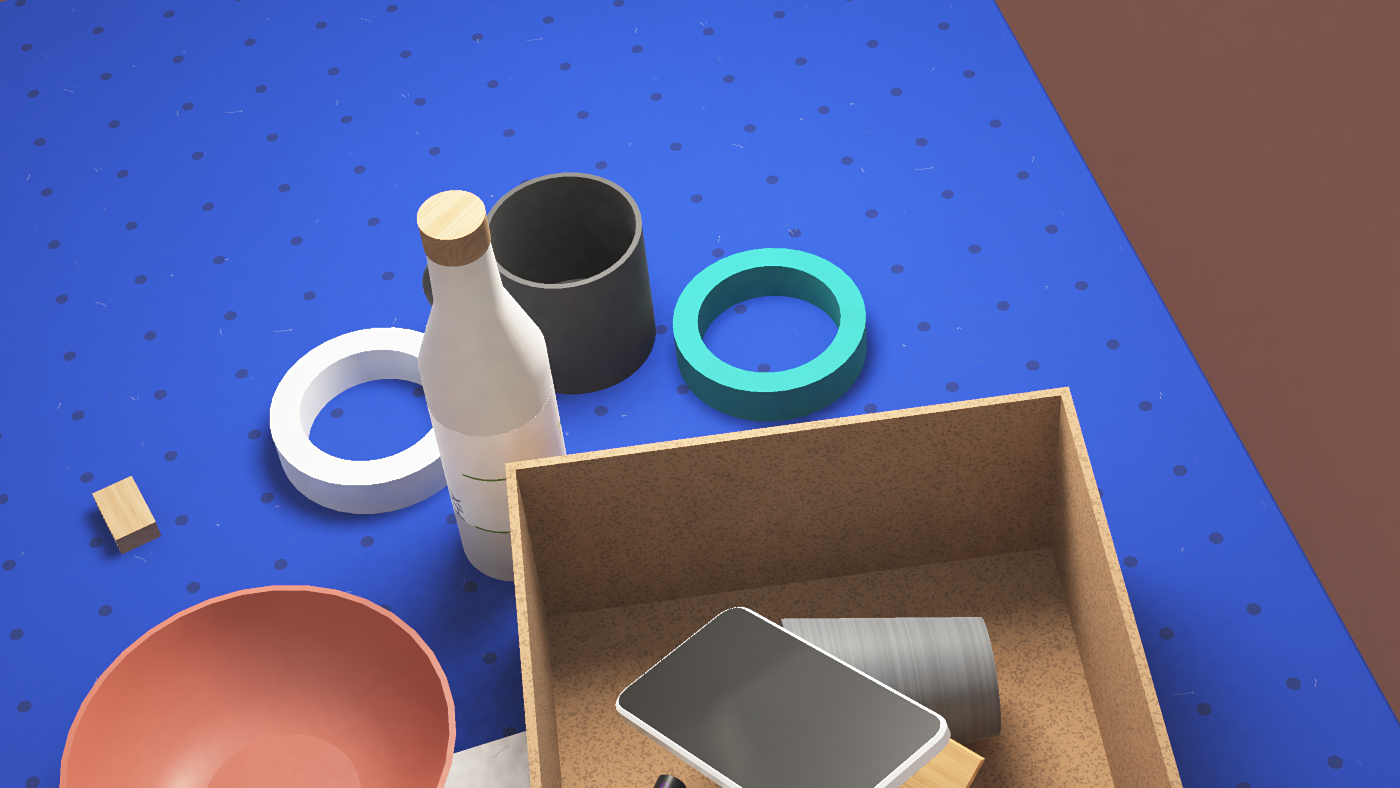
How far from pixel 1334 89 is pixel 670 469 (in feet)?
5.926

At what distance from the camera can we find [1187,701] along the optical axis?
1.120 meters

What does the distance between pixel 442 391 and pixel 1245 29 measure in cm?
189.7

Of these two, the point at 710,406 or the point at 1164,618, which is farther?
the point at 710,406

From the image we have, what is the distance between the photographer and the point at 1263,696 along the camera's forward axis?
111.8cm

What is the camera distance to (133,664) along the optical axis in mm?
1119

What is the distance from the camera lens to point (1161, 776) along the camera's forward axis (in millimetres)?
973

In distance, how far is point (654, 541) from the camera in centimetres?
113.8

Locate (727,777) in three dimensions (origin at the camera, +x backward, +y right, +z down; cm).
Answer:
(-98.8, 1.1, 15.9)

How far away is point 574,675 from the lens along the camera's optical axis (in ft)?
3.776

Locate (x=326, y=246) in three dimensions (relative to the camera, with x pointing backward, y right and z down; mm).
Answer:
(-1355, -212, -84)

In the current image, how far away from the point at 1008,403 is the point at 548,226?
31.0cm

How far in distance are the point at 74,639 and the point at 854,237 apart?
1.544ft

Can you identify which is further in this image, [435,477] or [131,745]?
[435,477]

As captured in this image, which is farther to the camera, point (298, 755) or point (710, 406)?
point (710, 406)

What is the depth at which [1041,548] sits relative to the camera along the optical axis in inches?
46.40

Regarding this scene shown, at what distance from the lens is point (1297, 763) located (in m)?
1.094
